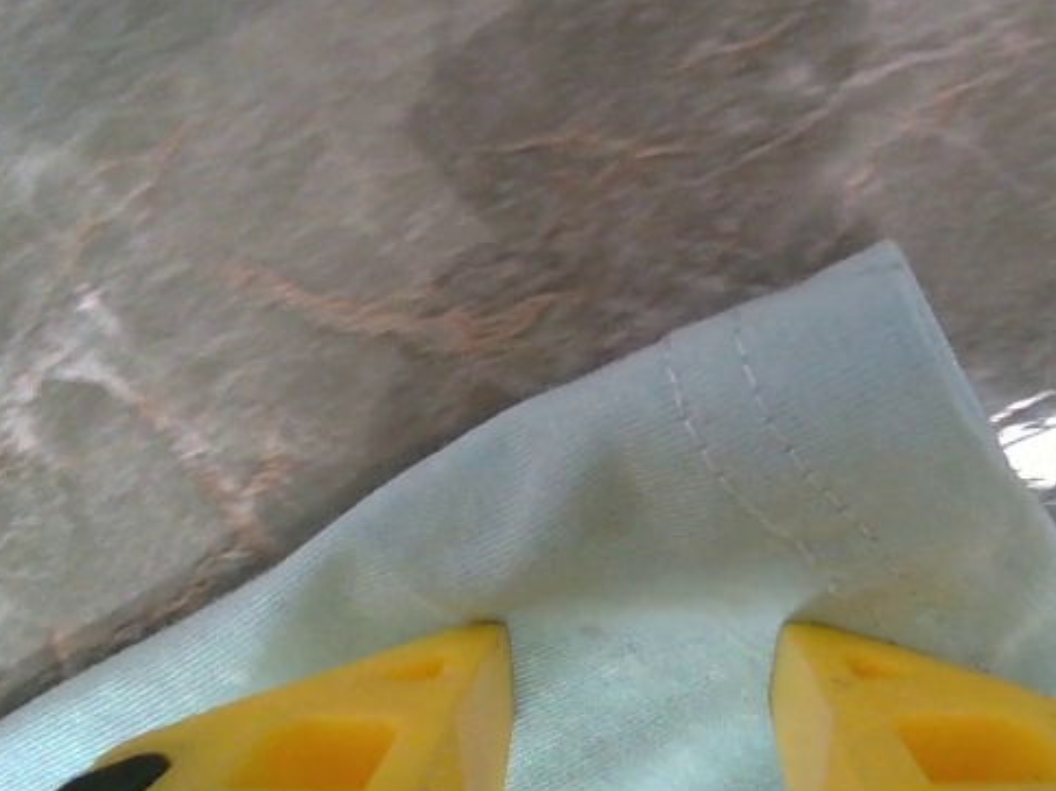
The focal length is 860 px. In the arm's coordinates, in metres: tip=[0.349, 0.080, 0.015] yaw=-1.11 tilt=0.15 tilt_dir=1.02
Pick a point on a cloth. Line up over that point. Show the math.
Cloth: pixel (790, 457)
Where the gripper would land: (648, 661)
Offset right in the image ≈ 0.014 m
Offset up in the image ≈ 0.026 m
Image right, in the arm's axes = (cos(yaw), sin(yaw)) = (cos(-1.11), sin(-1.11)) = (0.445, -0.896)
Image up, in the arm's axes = (-sin(yaw), cos(yaw)) = (0.896, 0.445)
Move = offset right × image right + offset up × image up = 0.014 × (0.445, -0.896) + 0.026 × (0.896, 0.445) = (0.030, -0.001) m
Target = tip + move = (0.349, 0.080) + (0.030, -0.001) = (0.379, 0.079) m
Length of the move = √(0.030² + (-0.001)²) = 0.030 m
Lined up to begin with (within 0.02 m)? 0.030 ≥ 0.02, so no
